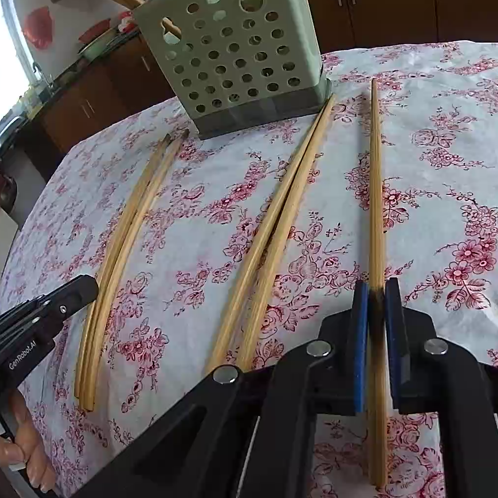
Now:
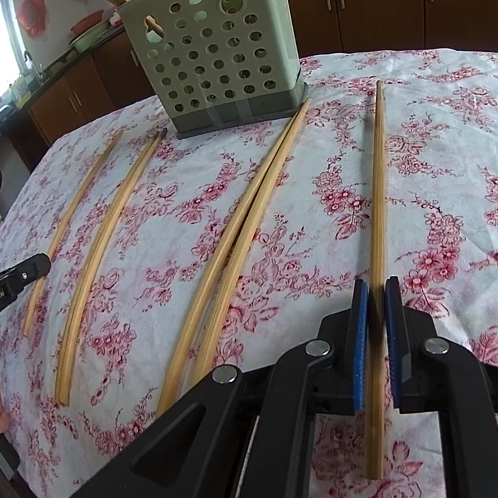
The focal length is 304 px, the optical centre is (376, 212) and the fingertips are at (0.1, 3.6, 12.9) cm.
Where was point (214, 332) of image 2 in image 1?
[253, 333]
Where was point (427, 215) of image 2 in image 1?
[463, 207]
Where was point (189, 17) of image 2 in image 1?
[207, 17]
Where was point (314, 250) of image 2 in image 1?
[352, 246]
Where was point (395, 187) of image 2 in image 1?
[429, 180]
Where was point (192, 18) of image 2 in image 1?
[210, 18]
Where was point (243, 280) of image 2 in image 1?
[280, 279]
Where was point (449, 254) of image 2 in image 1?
[487, 246]
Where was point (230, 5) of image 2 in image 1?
[248, 4]
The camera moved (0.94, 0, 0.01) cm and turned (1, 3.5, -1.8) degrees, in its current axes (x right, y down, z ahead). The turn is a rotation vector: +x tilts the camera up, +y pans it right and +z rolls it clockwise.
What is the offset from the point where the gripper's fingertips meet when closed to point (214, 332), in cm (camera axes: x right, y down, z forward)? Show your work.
Match in image 1: (253, 333)
Lens distortion: too large to triangulate
Depth ≈ 11.8 cm
Right of the camera ≈ -7.5 cm
Down from the camera ≈ 5.5 cm
Offset = (right, down, depth) - fingertips = (-7.5, 5.5, 11.8) - (0.1, 3.6, 12.9) = (-7.6, 1.9, -1.1) cm
Is that point where the fingertips would close? no
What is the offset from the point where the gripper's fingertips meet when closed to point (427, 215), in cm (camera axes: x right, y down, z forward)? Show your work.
Match in image 1: (463, 207)
Lens distortion: too large to triangulate
Depth ≈ 15.7 cm
Right of the camera = (x - centre x) · depth / focal length = (427 - 376) · 15.7 / 304 = 2.6 cm
Down from the camera = (y - centre y) · depth / focal length = (215 - 212) · 15.7 / 304 = 0.2 cm
Offset = (right, down, depth) - fingertips = (2.6, 0.2, 15.7) - (0.1, 3.6, 12.9) = (2.5, -3.4, 2.8) cm
Is that point where the fingertips would close? no
